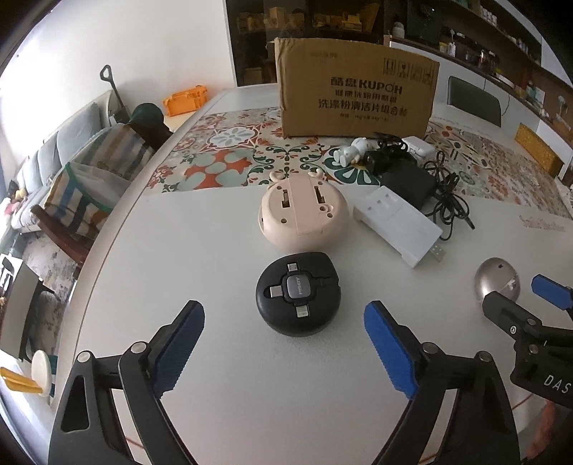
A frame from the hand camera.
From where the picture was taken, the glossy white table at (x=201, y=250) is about 18.2 centimetres away.
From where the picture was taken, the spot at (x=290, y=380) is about 11.7 centimetres away.
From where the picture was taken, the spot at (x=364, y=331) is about 13.3 centimetres away.
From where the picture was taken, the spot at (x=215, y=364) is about 12.4 centimetres away.
